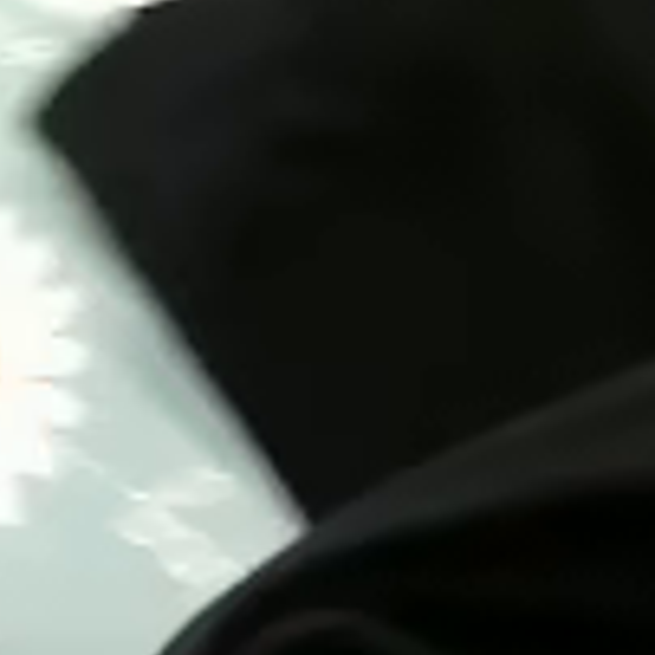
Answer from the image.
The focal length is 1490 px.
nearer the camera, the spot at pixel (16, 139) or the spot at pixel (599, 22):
the spot at pixel (599, 22)
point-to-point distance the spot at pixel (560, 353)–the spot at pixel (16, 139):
9 inches
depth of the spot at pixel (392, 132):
18 inches
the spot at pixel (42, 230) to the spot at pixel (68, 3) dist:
3 inches
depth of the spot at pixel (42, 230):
20 inches
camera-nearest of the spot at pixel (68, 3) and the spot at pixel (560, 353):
the spot at pixel (560, 353)
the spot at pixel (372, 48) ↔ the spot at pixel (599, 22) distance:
3 inches
